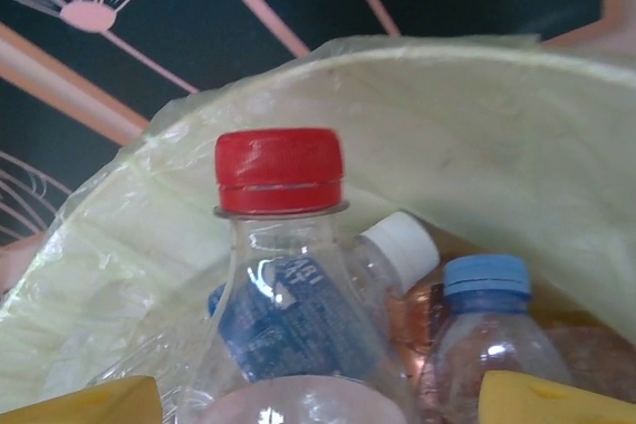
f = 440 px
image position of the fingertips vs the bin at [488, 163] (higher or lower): Lower
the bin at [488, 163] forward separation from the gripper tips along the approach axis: 5.7 cm
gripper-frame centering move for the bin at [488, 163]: Right by 5.0 cm / up by 3.4 cm
